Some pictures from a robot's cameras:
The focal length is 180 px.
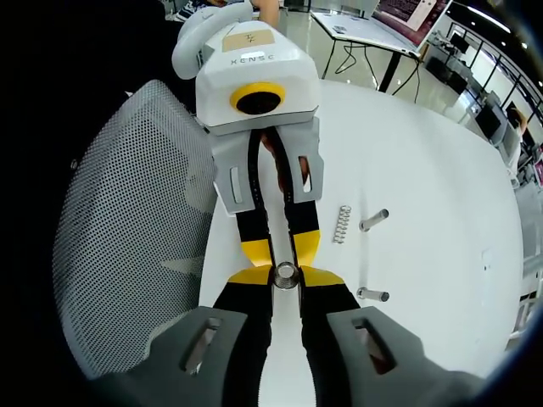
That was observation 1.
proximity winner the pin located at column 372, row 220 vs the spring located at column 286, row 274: The spring.
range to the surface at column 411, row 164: 0.295 metres.
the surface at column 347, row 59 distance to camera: 0.707 metres.
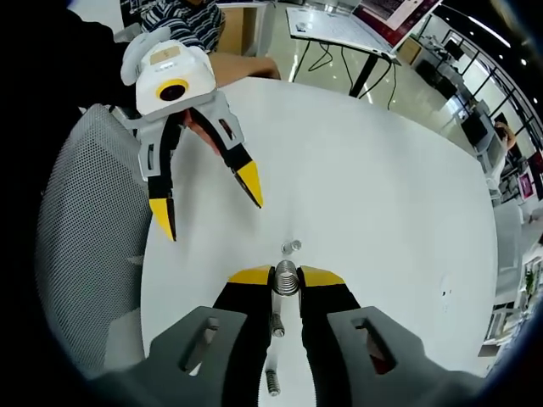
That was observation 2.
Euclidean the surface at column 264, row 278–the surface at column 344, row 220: 0.208 metres.
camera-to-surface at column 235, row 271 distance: 0.217 metres.
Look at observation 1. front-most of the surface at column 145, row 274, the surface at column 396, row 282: The surface at column 145, row 274.
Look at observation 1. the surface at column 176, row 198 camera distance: 0.211 metres.
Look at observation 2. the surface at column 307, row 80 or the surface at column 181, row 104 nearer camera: The surface at column 181, row 104.
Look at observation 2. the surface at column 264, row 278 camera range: 0.095 metres.
